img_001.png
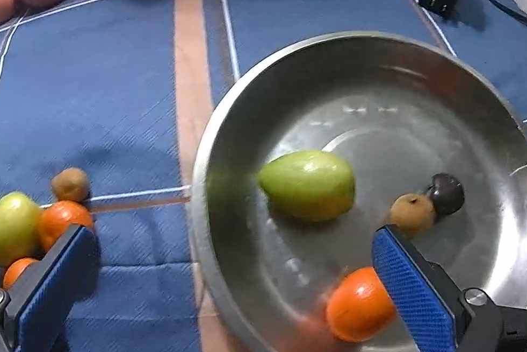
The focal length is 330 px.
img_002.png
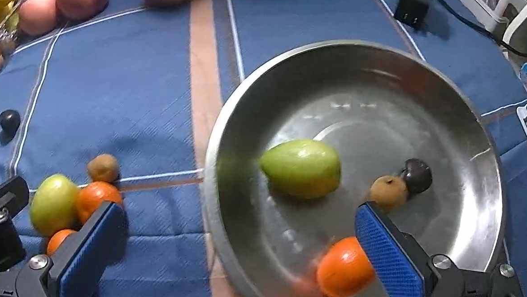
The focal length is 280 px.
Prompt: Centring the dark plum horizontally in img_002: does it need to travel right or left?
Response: left

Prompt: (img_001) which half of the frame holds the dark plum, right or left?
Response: right

